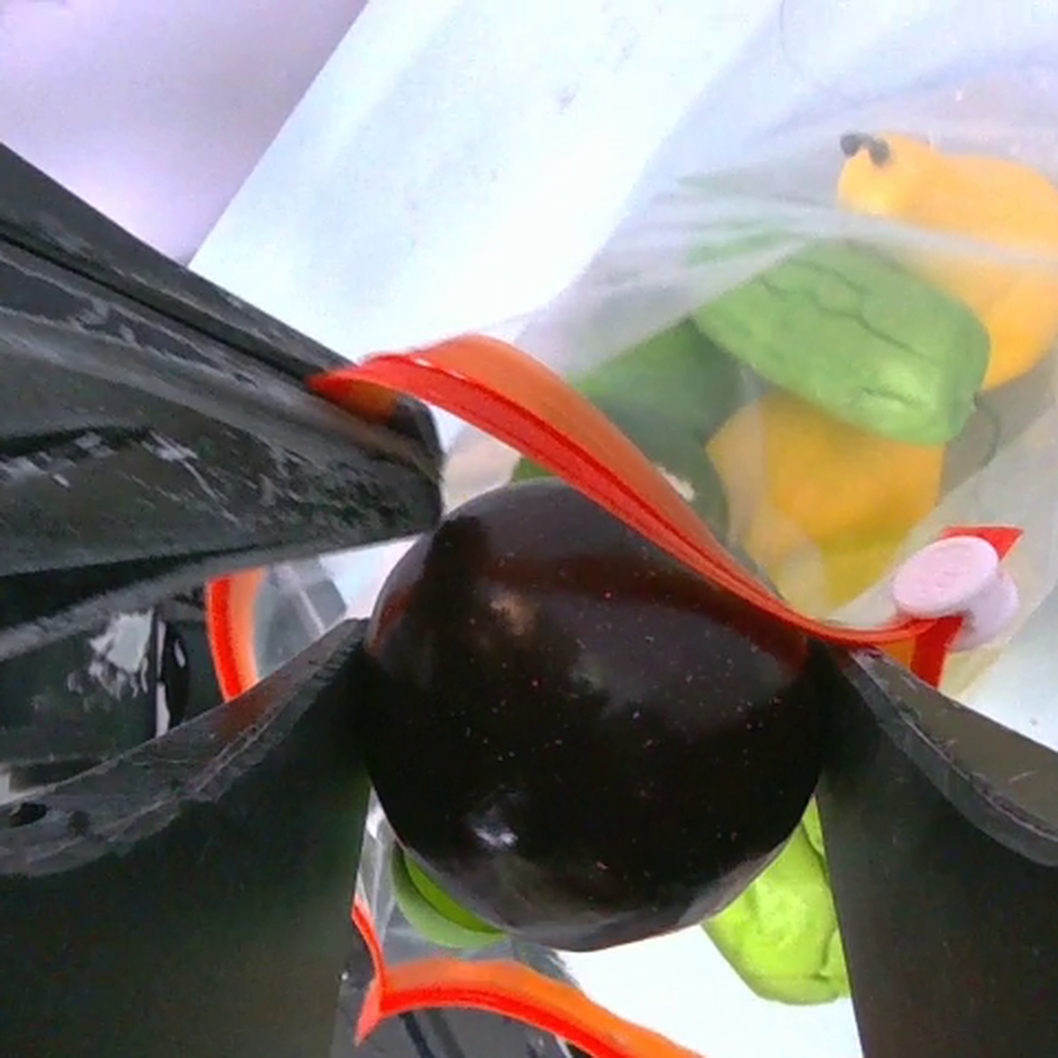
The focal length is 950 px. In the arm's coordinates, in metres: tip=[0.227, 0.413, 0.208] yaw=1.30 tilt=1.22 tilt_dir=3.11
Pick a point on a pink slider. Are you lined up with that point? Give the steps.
Pink slider: at (953, 580)
Where the gripper would land, going straight down: (595, 641)
Gap right in the picture: about 0.053 m
Gap up in the picture: about 0.006 m
Picture right, in the arm's axes = (cos(yaw), sin(yaw)) = (cos(1.30), sin(1.30)) = (0.267, 0.964)
Picture up, in the arm's axes = (-sin(yaw), cos(yaw)) = (-0.964, 0.267)
Move = gap right * picture right + gap up * picture up = 0.053 * (0.267, 0.964) + 0.006 * (-0.964, 0.267) = (0.008, 0.053) m
Goal = tip + move = (0.227, 0.413) + (0.008, 0.053) = (0.235, 0.466) m
Distance to move = sqrt(0.008^2 + 0.053^2) = 0.054 m
Lined up (within 0.02 m)? 0.054 >= 0.02, so no
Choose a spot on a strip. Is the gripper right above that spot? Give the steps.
Strip: at (583, 452)
Where the gripper would land, going straight down: (595, 641)
Gap right in the picture: about 0.024 m
Gap up in the picture: about 0.016 m
Picture right, in the arm's axes = (cos(yaw), sin(yaw)) = (cos(1.30), sin(1.30)) = (0.267, 0.964)
Picture up, in the arm's axes = (-sin(yaw), cos(yaw)) = (-0.964, 0.267)
Move = gap right * picture right + gap up * picture up = 0.024 * (0.267, 0.964) + 0.016 * (-0.964, 0.267) = (-0.009, 0.027) m
Goal = tip + move = (0.227, 0.413) + (-0.009, 0.027) = (0.218, 0.440) m
Distance to move = sqrt((-0.009)^2 + 0.027^2) = 0.028 m
Lined up (within 0.02 m)? 0.028 >= 0.02, so no
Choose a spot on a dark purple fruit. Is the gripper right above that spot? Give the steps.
Dark purple fruit: at (594, 706)
Where the gripper would land, going straight down: (595, 641)
Gap right in the picture: about 0.021 m
Gap up in the picture: about -0.013 m
Picture right, in the arm's axes = (cos(yaw), sin(yaw)) = (cos(1.30), sin(1.30)) = (0.267, 0.964)
Picture up, in the arm's axes = (-sin(yaw), cos(yaw)) = (-0.964, 0.267)
Move = gap right * picture right + gap up * picture up = 0.021 * (0.267, 0.964) + (-0.013) * (-0.964, 0.267) = (0.018, 0.017) m
Goal = tip + move = (0.227, 0.413) + (0.018, 0.017) = (0.245, 0.430) m
Distance to move = sqrt(0.018^2 + 0.017^2) = 0.025 m
Lined up (within 0.02 m)? 0.025 >= 0.02, so no
